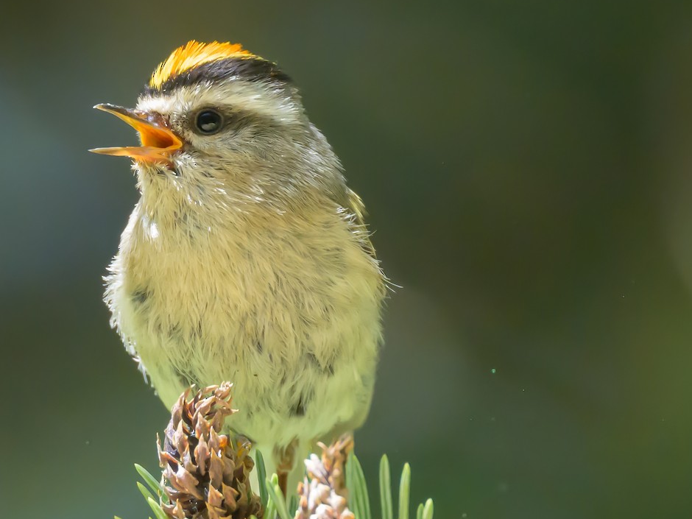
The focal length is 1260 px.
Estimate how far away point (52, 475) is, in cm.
25.0
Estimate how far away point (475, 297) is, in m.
0.23
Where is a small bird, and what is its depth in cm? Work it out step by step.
Position in the image: (244, 253)
Endpoints: (188, 44), (300, 458)
Size in the image = √((300 - 188)² + (458 - 44)²) = 429 px
Physical size ≈ 6.2 cm
Depth = focal length × physical size / size in the image = 1260 × 6.2 / 429 = 18.2 cm
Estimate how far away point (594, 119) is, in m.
0.23
